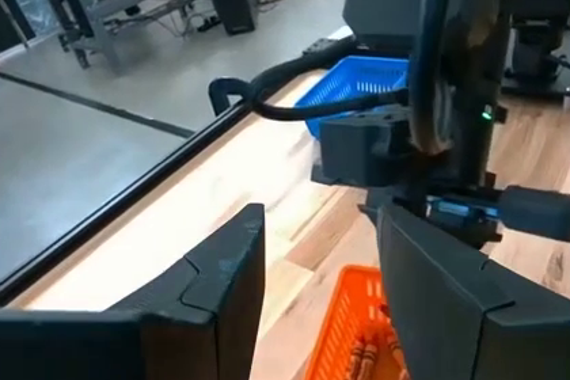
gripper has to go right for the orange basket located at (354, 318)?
yep

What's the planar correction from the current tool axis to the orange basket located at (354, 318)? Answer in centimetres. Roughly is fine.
right by 4 cm, down by 19 cm

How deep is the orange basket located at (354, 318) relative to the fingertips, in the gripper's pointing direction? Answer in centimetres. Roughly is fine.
19 cm

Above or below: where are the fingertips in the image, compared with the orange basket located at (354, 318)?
above

